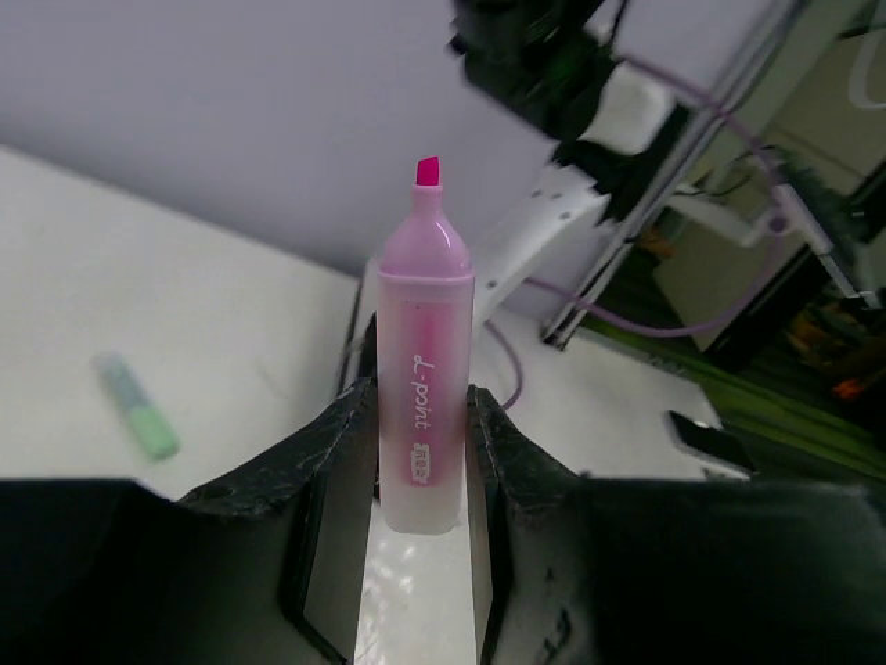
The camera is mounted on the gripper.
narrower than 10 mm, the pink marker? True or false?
False

